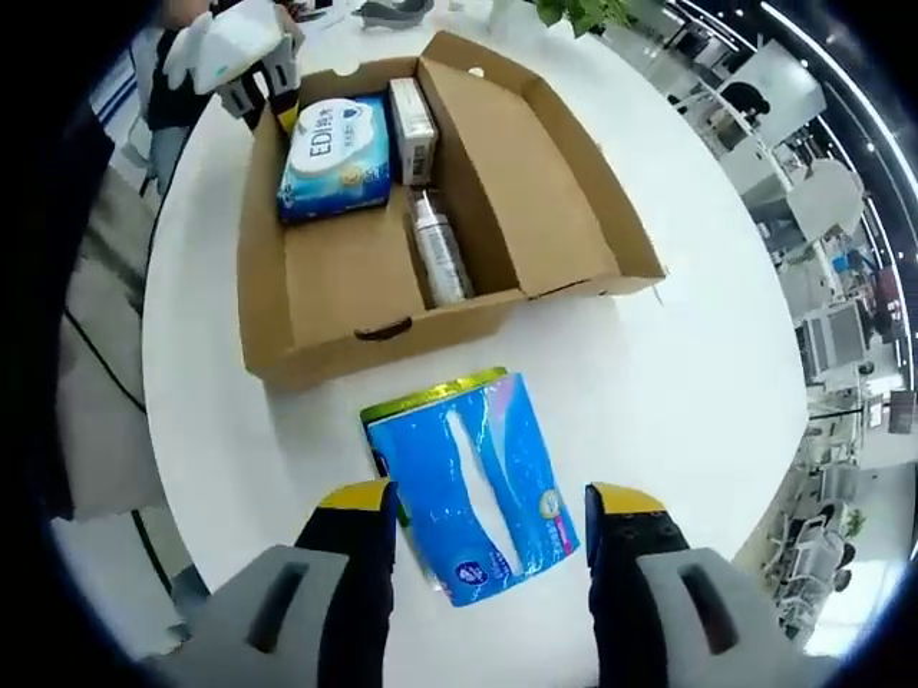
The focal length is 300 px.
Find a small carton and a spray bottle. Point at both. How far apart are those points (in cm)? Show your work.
Small carton: pixel (413, 128), depth ≈ 19.6 cm
Spray bottle: pixel (436, 248), depth ≈ 21.5 cm
Offset across the image ≈ 11.0 cm
Depth offset = 21.5 - 19.6 = 1.9 cm
Distance = sqrt(offset across the image^2 + depth offset^2) = sqrt(11.0^2 + 1.9^2) = 11.2 cm
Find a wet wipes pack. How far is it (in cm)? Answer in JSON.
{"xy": [337, 154], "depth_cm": 18.2}
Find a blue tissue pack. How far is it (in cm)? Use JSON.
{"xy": [475, 488], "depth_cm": 15.8}
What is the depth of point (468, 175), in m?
0.18
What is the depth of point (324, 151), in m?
0.18
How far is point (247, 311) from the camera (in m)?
0.12
